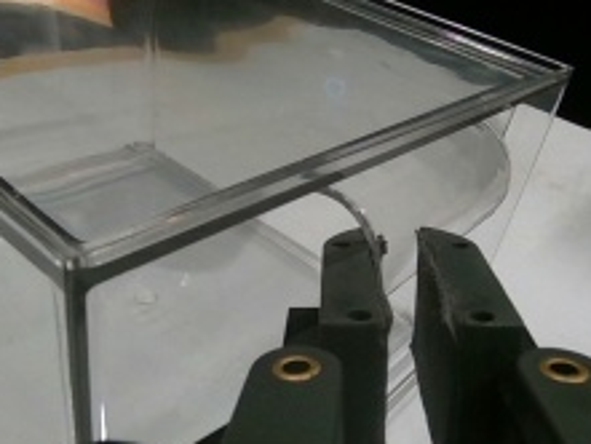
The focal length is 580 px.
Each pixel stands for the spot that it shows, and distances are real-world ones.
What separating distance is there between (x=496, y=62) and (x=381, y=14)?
45 mm

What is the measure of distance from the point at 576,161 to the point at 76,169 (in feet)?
1.098

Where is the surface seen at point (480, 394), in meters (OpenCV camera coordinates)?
(0.025, 0.023, 0.075)

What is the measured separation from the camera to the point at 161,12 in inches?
10.94

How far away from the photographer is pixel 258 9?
23.4 cm

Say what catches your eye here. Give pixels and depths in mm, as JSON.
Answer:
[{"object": "box", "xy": [172, 167], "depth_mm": 305}]

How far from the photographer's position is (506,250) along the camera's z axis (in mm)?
293

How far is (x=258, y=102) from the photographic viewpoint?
250 mm

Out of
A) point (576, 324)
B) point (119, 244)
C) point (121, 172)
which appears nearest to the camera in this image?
point (119, 244)

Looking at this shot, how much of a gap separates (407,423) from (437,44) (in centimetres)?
12.3

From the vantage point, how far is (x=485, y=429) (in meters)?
0.076

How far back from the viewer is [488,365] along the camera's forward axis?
0.075 meters

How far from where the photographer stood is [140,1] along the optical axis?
27.9cm

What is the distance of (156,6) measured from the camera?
280 mm

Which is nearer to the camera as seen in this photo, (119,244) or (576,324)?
(119,244)

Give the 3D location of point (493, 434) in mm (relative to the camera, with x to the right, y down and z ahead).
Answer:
(27, 29, 76)

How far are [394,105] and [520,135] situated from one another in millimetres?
55

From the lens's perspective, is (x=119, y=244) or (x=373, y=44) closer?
(x=119, y=244)
